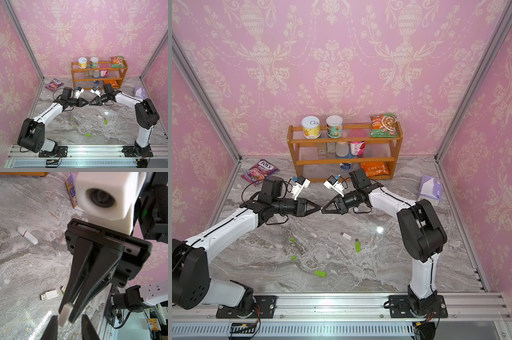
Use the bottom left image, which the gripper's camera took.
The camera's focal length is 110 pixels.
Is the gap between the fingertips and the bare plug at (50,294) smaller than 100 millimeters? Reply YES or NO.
NO

